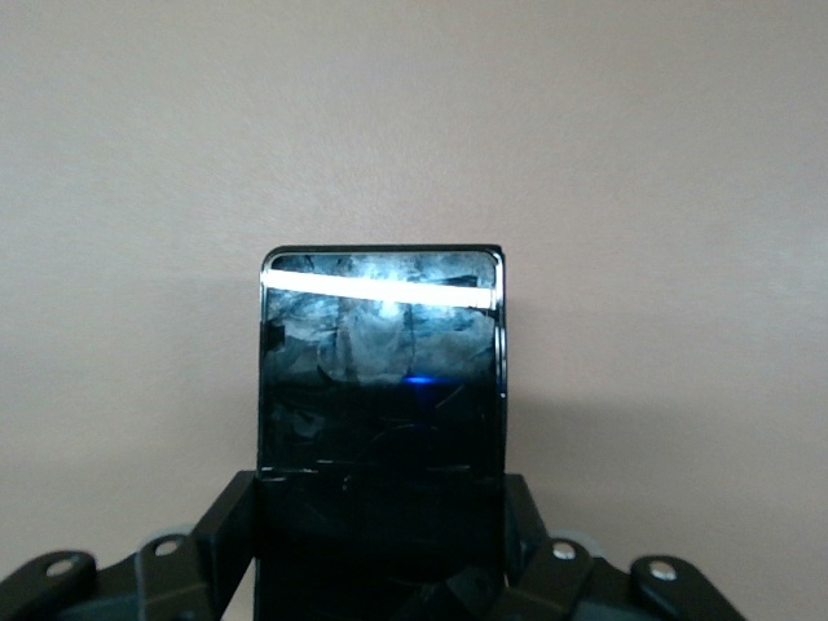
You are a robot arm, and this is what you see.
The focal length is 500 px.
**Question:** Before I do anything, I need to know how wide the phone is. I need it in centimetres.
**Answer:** 7.1

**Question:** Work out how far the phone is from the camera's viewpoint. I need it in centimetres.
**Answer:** 14.5

